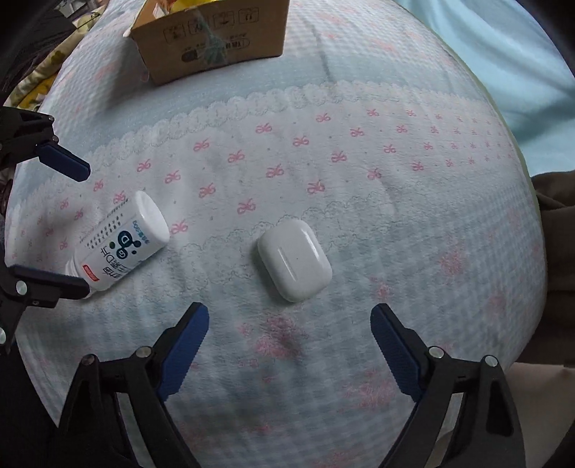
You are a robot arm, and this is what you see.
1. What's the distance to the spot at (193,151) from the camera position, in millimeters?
Measured from the camera, the spot at (193,151) is 177 mm away.
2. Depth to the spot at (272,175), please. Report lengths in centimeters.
Along the camera's viewing axis, the spot at (272,175) is 18.1 cm out.
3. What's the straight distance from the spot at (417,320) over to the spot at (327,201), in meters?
The distance of the spot at (417,320) from the spot at (327,201) is about 0.140 m.
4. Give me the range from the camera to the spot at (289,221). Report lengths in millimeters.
The spot at (289,221) has a depth from the camera of 162 mm.
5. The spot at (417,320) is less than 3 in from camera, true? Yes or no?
no
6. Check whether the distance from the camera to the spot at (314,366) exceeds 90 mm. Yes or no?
yes
